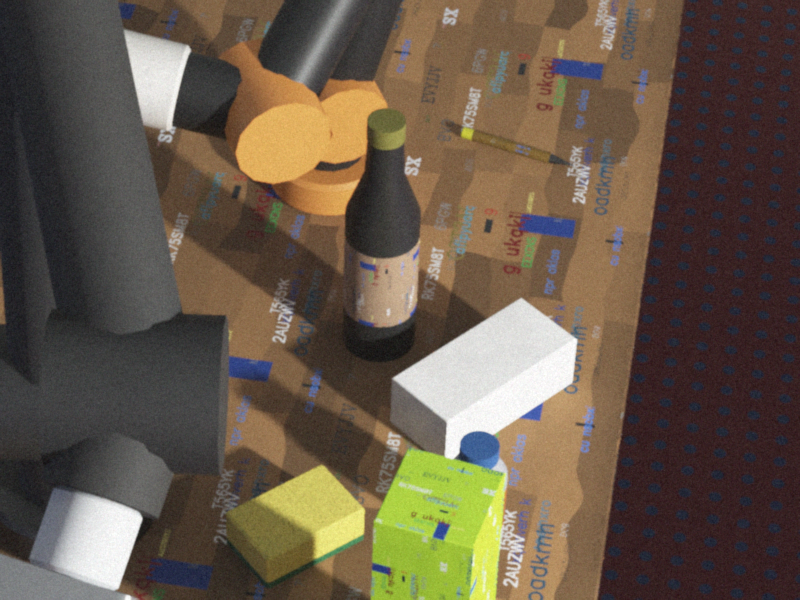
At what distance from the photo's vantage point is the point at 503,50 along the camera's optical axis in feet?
7.97

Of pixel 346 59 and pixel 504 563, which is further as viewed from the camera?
pixel 346 59

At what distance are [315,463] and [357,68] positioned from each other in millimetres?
350

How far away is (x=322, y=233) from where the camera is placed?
7.338 feet

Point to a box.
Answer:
(483, 379)

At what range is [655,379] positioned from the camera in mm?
3164

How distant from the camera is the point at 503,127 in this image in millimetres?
2348

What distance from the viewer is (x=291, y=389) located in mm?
2099

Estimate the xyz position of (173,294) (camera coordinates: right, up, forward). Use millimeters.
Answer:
(-141, 3, 1616)

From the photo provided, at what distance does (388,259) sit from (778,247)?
139.2 cm

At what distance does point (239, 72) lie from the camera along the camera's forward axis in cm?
202.3

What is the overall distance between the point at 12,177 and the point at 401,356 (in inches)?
18.50

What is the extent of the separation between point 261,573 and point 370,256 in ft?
0.90

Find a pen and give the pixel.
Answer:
(512, 146)

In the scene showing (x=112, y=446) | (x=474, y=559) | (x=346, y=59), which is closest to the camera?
(x=112, y=446)

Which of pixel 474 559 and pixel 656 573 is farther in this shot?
pixel 656 573

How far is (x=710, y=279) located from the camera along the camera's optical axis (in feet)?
10.82

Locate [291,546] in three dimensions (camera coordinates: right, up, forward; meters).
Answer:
(-0.081, -0.183, 1.931)

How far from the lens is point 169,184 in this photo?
2.28 meters
